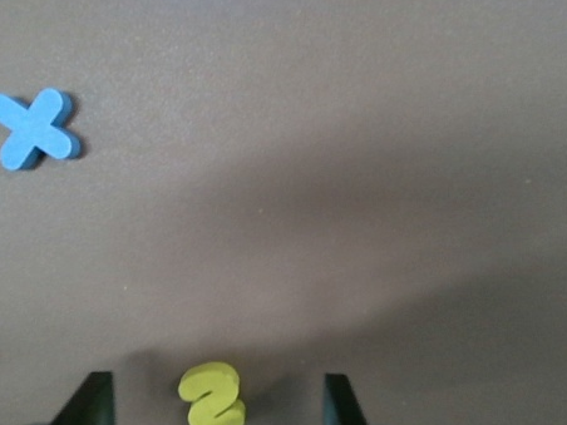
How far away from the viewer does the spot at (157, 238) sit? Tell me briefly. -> 16.8 cm or so.
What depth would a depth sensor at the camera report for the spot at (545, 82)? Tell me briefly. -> 16.2 cm from the camera.
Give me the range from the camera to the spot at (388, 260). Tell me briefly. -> The depth is 16.9 cm.
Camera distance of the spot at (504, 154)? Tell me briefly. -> 16.5 cm or so.
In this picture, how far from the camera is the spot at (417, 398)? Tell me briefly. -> Roughly 17.5 cm from the viewpoint.
